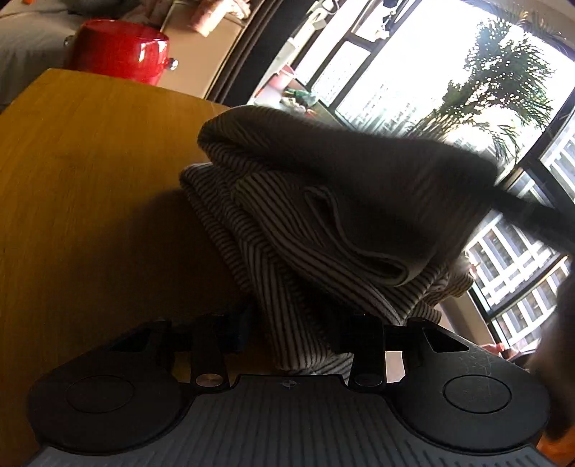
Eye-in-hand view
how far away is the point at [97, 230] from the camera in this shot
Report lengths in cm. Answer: approximately 13.9 centimeters
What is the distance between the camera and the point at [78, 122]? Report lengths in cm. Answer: approximately 17.9 centimeters
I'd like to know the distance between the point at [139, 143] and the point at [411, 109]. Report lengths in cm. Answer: approximately 260.1 centimeters
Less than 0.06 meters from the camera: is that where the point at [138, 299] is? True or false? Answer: false
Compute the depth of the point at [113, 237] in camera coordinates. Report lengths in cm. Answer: approximately 14.3 centimeters
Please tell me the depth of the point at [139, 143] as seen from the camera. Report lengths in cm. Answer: approximately 21.3 centimeters
